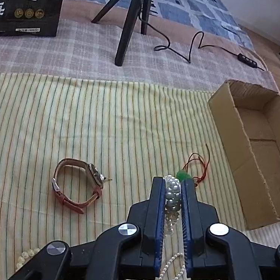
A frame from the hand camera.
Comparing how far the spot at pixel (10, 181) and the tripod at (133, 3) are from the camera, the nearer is the spot at pixel (10, 181).
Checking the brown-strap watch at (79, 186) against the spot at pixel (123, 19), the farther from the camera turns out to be the spot at pixel (123, 19).
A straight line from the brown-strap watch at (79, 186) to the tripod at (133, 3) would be 12 inches long.
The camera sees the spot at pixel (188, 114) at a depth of 15 inches.
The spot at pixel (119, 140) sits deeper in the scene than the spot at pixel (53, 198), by 3 inches.
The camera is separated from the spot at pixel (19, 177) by 9 inches.
